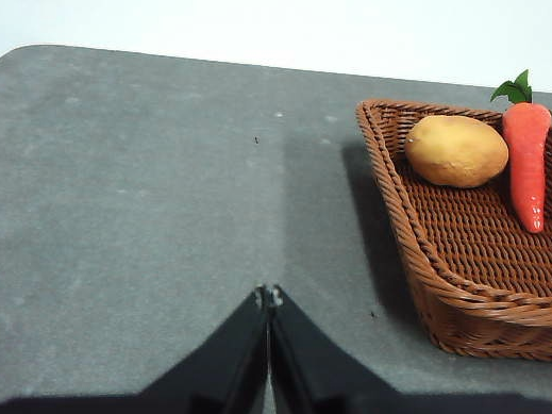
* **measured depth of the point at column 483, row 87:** 76.4 centimeters
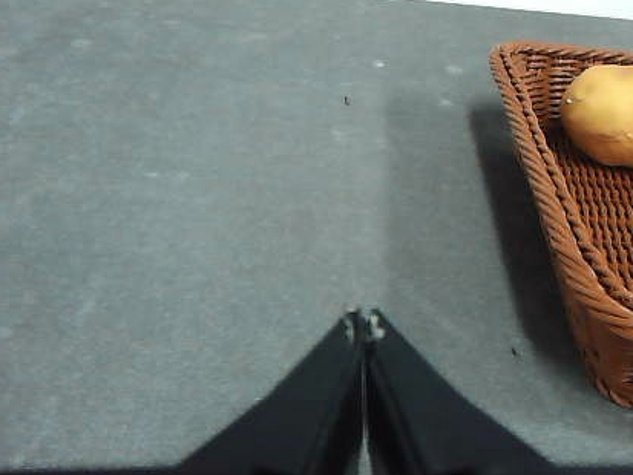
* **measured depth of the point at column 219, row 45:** 56.7 centimeters
